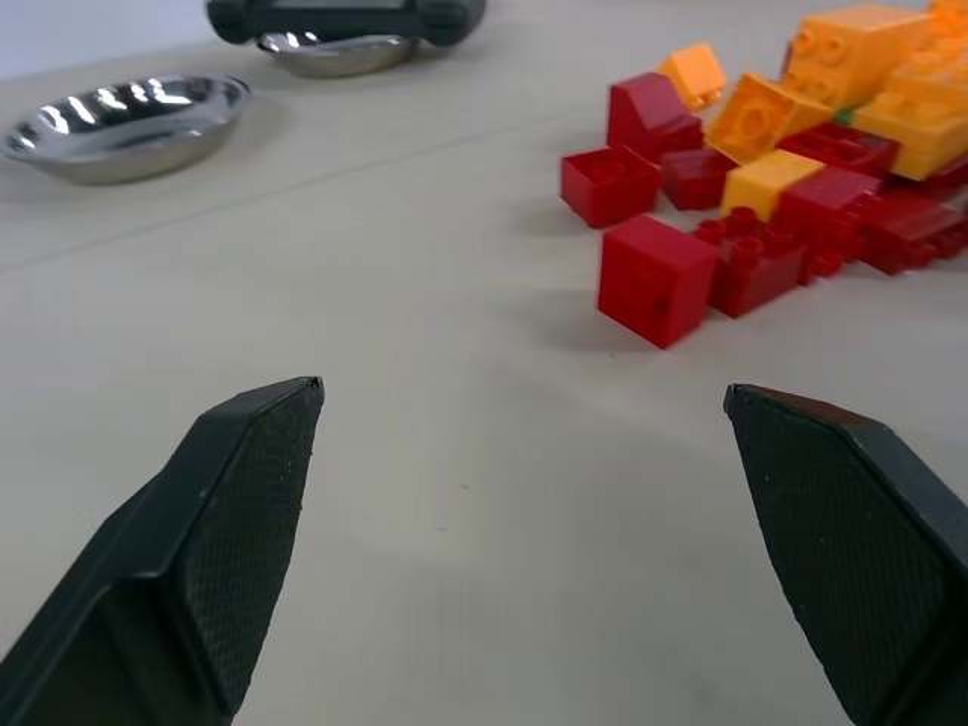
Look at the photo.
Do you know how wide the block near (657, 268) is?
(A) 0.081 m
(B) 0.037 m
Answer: B
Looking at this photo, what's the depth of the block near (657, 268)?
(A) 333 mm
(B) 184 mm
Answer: B
